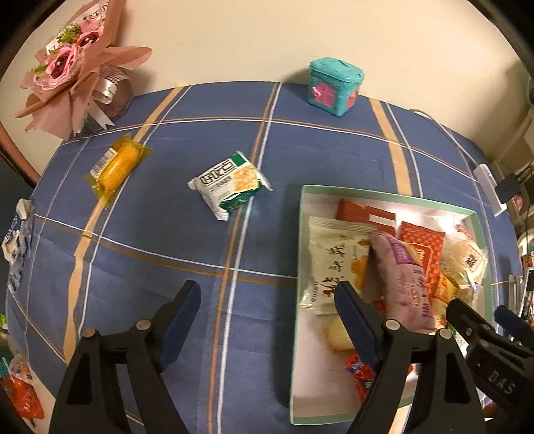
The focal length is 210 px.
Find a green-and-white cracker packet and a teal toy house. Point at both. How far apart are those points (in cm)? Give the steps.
Green-and-white cracker packet: at (230, 184), depth ≈ 21.0 cm
Teal toy house: at (334, 85), depth ≈ 24.6 cm
Difference in the image plane ≈ 22.3 cm
Depth difference = 24.6 - 21.0 = 3.6 cm
Straight-line distance = sqrt(difference in the image plane^2 + depth difference^2) = sqrt(22.3^2 + 3.6^2) = 22.6 cm
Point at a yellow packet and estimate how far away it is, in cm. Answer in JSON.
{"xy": [115, 165], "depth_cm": 22.3}
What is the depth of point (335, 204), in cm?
21.8
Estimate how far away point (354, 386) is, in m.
0.145
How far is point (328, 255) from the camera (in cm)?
17.4
